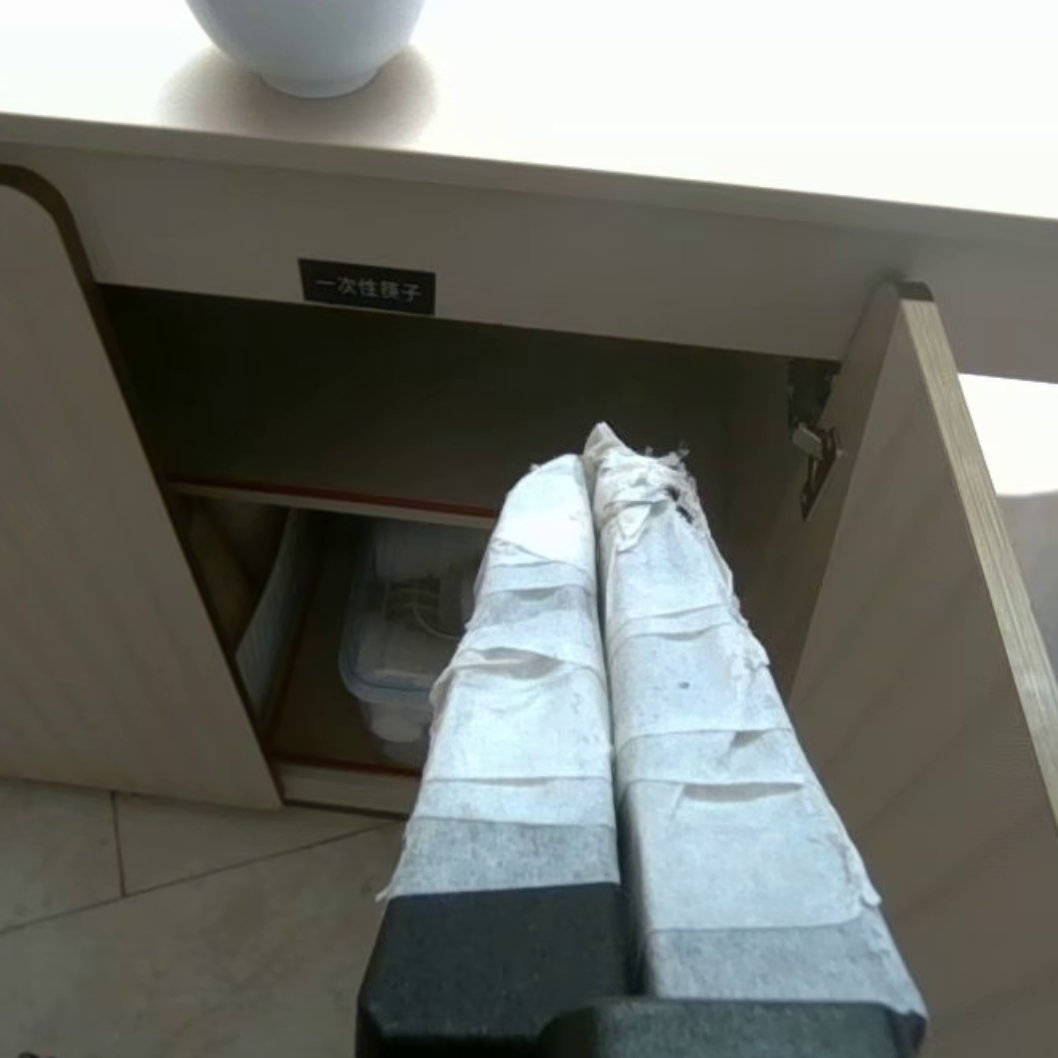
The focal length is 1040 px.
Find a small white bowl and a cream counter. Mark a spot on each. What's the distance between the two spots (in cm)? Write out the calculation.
Small white bowl: pixel (303, 18), depth: about 39.3 cm
Cream counter: pixel (759, 135), depth: about 44.3 cm
Difference in the image plane: about 18.8 cm
Depth difference = 44.3 - 39.3 = 5.0 cm
Distance = sqrt(difference in the image plane^2 + depth difference^2) = sqrt(18.8^2 + 5.0^2) = 19.5 cm
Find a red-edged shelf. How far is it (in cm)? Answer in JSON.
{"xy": [328, 503], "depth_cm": 86.6}
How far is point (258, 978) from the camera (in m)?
1.13
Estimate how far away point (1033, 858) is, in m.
0.33
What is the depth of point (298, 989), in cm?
112.4
